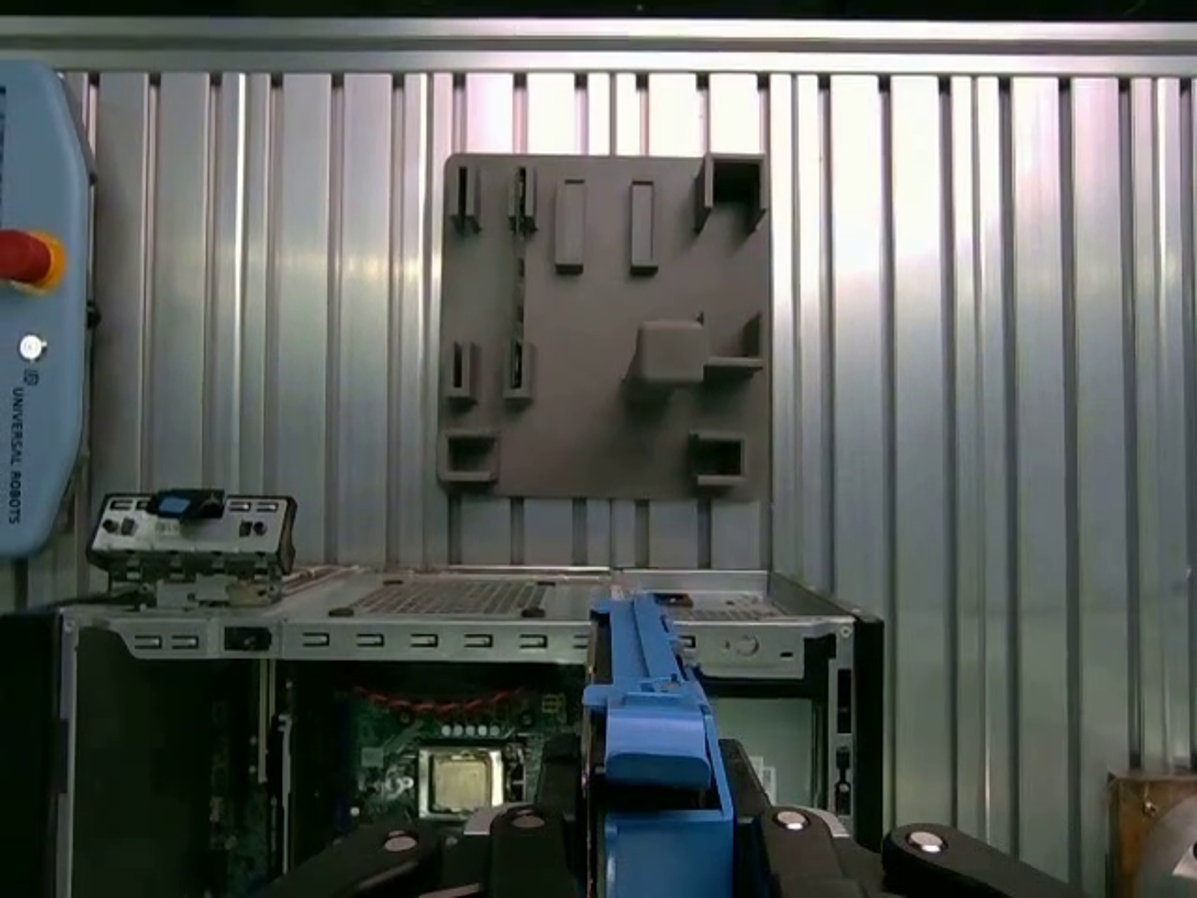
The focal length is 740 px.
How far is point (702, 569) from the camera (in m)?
0.467
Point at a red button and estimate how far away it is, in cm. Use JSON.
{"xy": [27, 260], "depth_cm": 41.3}
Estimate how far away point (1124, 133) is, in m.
0.484
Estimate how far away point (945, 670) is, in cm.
47.3
